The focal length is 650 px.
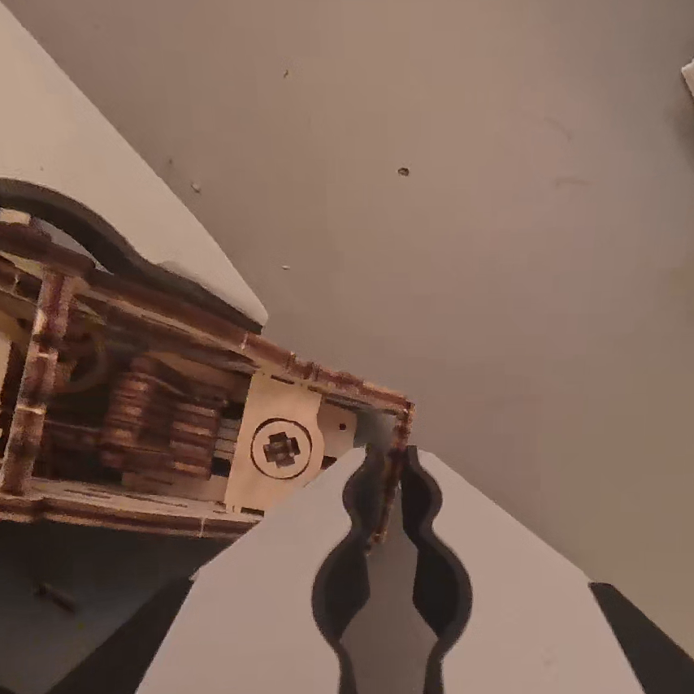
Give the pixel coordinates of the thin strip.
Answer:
(389, 498)

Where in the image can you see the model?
(19, 405)

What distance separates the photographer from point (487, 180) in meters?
0.167

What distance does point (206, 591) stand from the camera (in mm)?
88

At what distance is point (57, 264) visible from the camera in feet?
0.368

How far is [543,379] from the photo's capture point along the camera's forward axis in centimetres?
15.9

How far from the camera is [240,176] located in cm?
16.8

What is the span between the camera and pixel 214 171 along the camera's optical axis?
0.169 m

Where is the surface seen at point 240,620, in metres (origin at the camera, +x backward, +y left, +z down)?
(-0.082, 0.014, 0.037)

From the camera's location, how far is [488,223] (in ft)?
0.543

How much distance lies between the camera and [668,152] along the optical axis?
0.167 m
